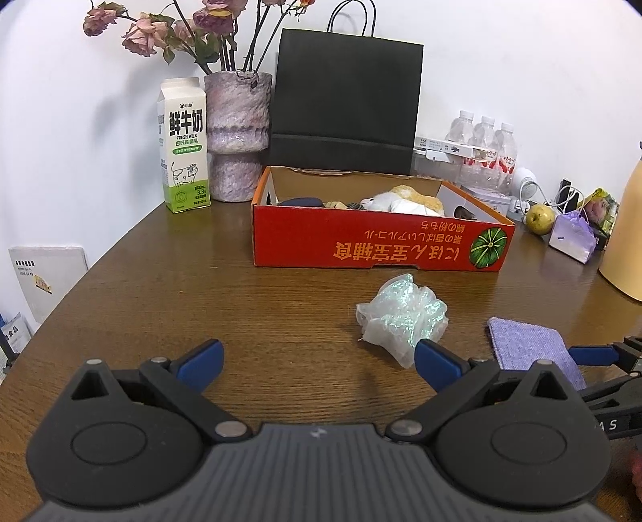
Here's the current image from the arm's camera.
Q1. Report the depth value at the red cardboard box at (381, 241). No need to be exact.
A1. 32 cm.

Q2. Report the depth value at the plush toy at (404, 204). No need to be exact.
A2. 40 cm.

Q3. Report the depth value at the milk carton at (185, 149). No need to be exact.
A3. 43 cm.

Q4. Report the depth value at the black paper bag at (345, 100). No need to be exact.
A4. 45 cm.

Q5. Report the depth value at the spot at (415, 314). No need to be exact.
A5. 19 cm.

Q6. Report the depth value at the spot at (490, 293). No need to be exact.
A6. 31 cm.

